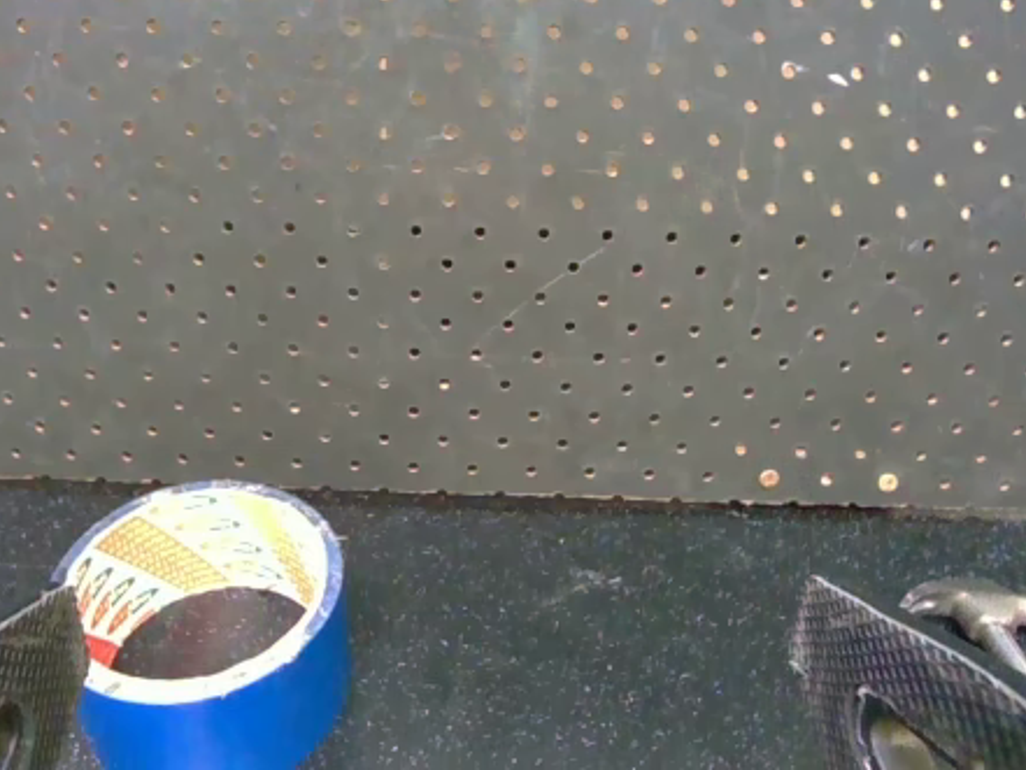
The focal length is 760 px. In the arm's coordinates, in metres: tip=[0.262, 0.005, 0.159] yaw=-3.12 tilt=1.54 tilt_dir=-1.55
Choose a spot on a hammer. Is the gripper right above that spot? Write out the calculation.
Hammer: at (996, 610)
Where the gripper would land: below the picture
Error right in the picture: about 0.190 m
Error up in the picture: about 0.113 m
Picture right, in the arm's axes = (cos(yaw), sin(yaw)) = (cos(-3.12), sin(-3.12)) = (-1.000, -0.022)
Picture up, in the arm's axes = (-sin(yaw), cos(yaw)) = (0.022, -1.000)
Move = error right * picture right + error up * picture up = 0.190 * (-1.000, -0.022) + 0.113 * (0.022, -1.000) = (-0.188, -0.117) m
Target = tip + move = (0.262, 0.005) + (-0.188, -0.117) = (0.074, -0.112) m
Length of the move = sqrt((-0.188)^2 + (-0.117)^2) = 0.221 m
Lined up (within 0.02 m)? 0.221 >= 0.02, so no
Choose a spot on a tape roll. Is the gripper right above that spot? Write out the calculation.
Tape roll: at (215, 633)
Where the gripper would land: below the picture
Error right in the picture: about -0.083 m
Error up in the picture: about 0.116 m
Picture right, in the arm's axes = (cos(yaw), sin(yaw)) = (cos(-3.12), sin(-3.12)) = (-1.000, -0.022)
Picture up, in the arm's axes = (-sin(yaw), cos(yaw)) = (0.022, -1.000)
Move = error right * picture right + error up * picture up = -0.083 * (-1.000, -0.022) + 0.116 * (0.022, -1.000) = (0.086, -0.114) m
Target = tip + move = (0.262, 0.005) + (0.086, -0.114) = (0.348, -0.109) m
Length of the move = sqrt(0.086^2 + (-0.114)^2) = 0.143 m
Lined up (within 0.02 m)? 0.143 >= 0.02, so no
